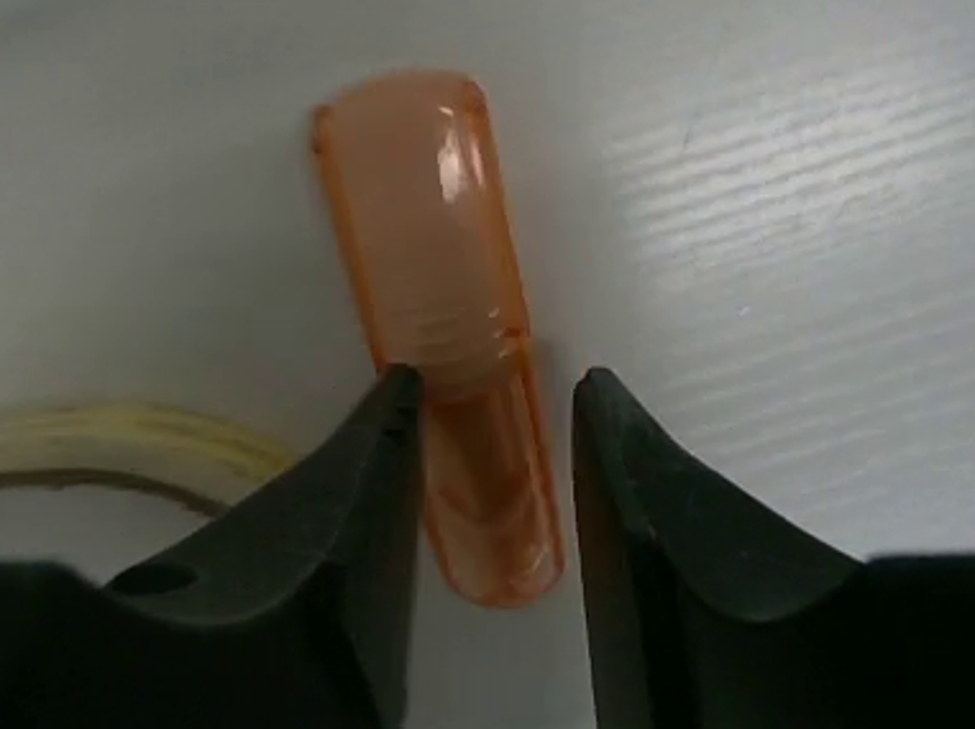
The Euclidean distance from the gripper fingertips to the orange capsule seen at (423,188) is 3.2 cm.
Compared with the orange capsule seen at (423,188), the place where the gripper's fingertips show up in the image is lower.
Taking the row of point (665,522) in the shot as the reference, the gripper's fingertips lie above it.
